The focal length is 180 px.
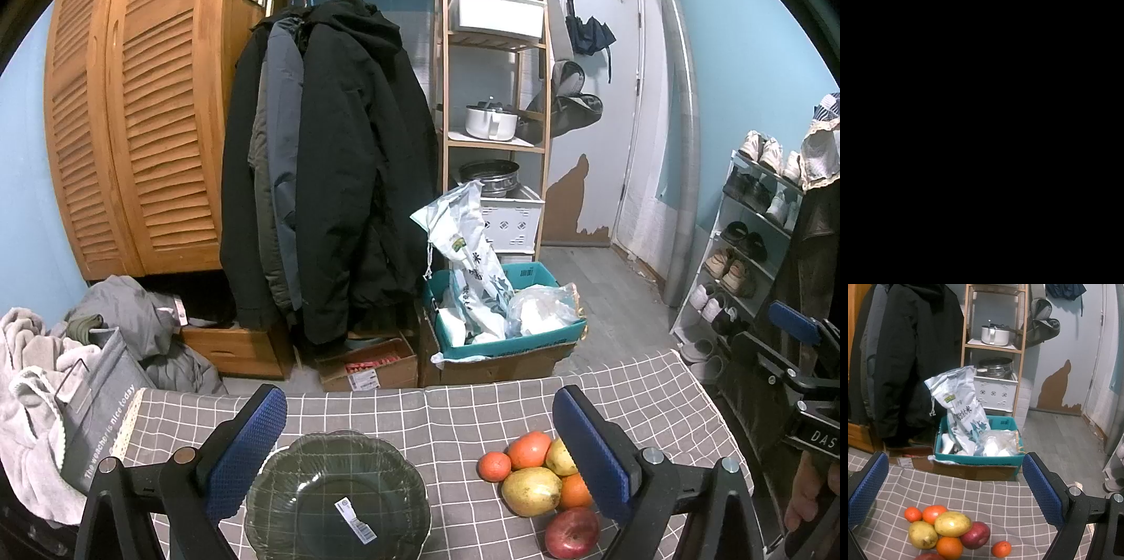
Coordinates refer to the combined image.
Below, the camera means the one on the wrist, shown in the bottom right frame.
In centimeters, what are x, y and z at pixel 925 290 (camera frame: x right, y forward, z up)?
(-23.5, 56.3, 56.3)

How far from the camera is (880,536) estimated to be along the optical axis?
0.30 meters

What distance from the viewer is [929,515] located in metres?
0.35

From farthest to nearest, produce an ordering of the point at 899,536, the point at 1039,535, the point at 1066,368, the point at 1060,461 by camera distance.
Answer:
the point at 1066,368 > the point at 1060,461 > the point at 1039,535 > the point at 899,536

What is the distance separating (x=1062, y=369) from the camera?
5.166 ft

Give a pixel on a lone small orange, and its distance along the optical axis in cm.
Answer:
(1001, 548), 32.6 cm

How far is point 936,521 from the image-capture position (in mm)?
320

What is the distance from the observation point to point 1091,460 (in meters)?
1.22

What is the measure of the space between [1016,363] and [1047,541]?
0.95 meters

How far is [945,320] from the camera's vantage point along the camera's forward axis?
751 mm

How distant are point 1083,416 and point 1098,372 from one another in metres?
0.51

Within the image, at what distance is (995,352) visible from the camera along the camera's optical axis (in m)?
1.04

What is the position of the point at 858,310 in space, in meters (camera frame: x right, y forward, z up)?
(-0.566, 0.526, 0.511)

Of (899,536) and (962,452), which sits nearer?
(899,536)

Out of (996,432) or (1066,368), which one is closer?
(996,432)

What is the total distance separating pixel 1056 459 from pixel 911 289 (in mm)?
1344

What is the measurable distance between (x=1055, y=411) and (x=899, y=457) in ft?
5.18

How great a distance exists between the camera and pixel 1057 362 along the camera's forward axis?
1.54m
